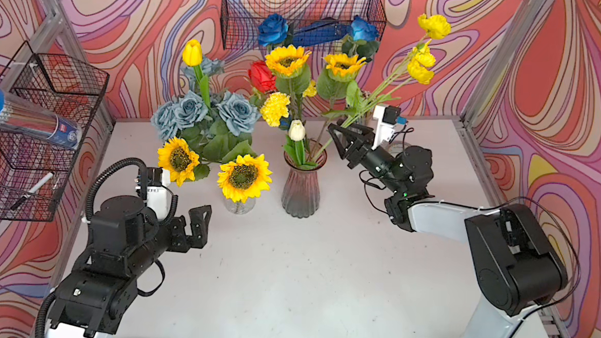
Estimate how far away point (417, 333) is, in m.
0.826
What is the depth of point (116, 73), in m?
1.120
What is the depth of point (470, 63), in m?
1.110
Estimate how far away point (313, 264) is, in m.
0.917
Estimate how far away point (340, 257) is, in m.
0.932
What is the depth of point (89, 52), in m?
1.058
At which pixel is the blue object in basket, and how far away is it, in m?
(317, 33), 0.920 m
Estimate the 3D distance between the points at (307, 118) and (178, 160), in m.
0.297
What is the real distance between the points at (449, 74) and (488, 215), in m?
0.723
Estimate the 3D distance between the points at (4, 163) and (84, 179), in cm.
37.8
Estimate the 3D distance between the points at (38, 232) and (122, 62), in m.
0.512
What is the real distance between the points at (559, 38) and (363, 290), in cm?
72.9
